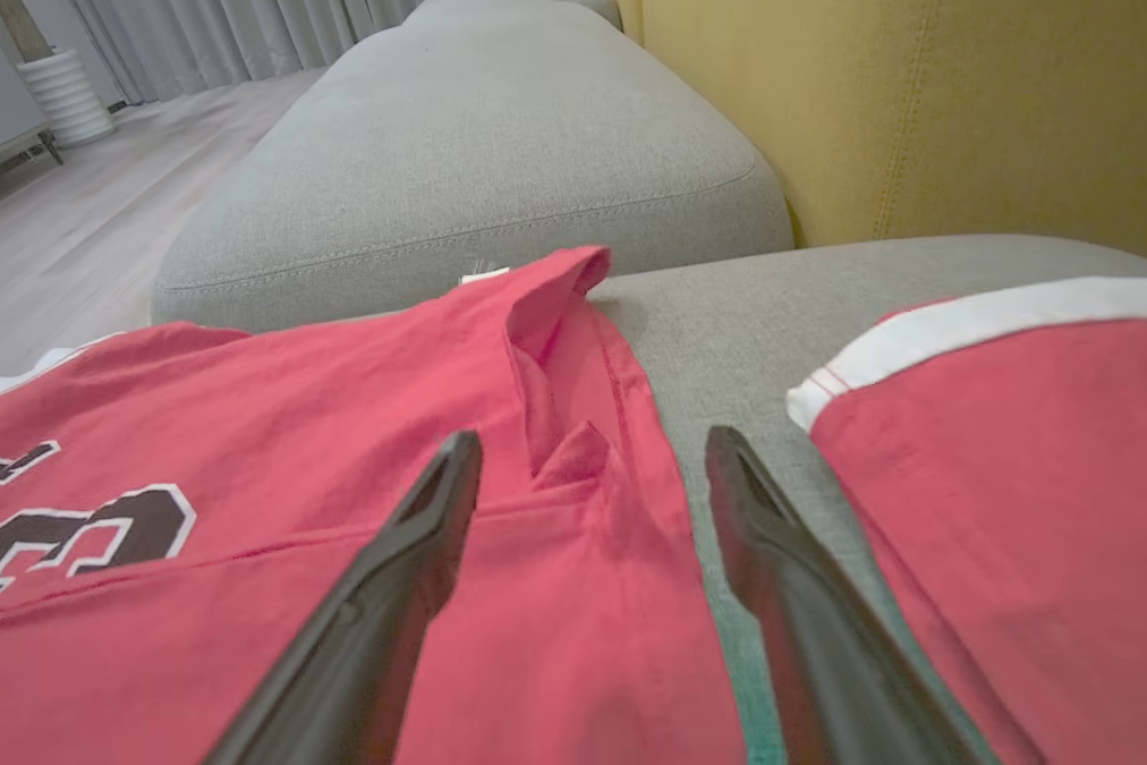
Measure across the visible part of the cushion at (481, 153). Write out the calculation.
Physical size ~ 48.1 cm
Edge pixels: (210, 196), (721, 116)
Size in the image = sqrt((721 - 210)**2 + (196 - 116)**2) = 517 px
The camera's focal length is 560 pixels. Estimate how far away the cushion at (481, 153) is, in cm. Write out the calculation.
Depth = focal length * physical size / size in the image = 560 * 48.1 / 517 = 52.1 cm
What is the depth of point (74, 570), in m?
0.153
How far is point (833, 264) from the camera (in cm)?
27.7
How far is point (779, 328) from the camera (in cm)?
22.4
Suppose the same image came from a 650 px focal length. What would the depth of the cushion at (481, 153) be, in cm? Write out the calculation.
Depth = focal length * physical size / size in the image = 650 * 48.1 / 517 = 60.5 cm
